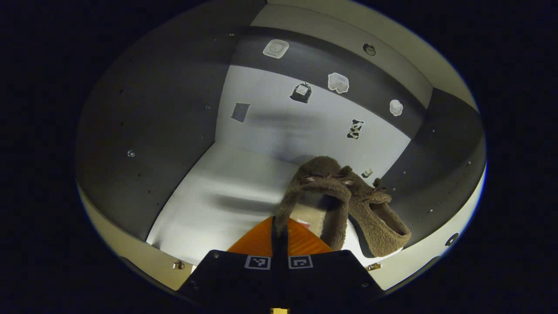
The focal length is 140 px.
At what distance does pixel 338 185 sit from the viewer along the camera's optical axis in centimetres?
12.9

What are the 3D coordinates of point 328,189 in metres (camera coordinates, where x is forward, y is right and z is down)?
(0.129, 0.050, 0.034)

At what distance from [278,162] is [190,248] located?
0.257 metres

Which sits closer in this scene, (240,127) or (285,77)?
(285,77)

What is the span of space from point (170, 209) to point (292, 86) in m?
0.293

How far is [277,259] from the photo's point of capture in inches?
2.55

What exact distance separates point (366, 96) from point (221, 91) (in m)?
0.278

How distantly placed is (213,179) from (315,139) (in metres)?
0.219

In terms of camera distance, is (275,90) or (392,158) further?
(392,158)

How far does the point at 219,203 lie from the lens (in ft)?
0.608

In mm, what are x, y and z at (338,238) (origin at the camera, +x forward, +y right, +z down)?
(113, 62, 94)

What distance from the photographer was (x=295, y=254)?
0.072 metres

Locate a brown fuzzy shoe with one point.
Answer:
[320, 174]

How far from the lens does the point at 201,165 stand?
0.225 m

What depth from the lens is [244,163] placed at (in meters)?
0.273

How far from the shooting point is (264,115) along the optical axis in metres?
0.256

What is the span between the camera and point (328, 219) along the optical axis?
14.0 cm

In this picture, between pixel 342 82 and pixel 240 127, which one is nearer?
pixel 342 82
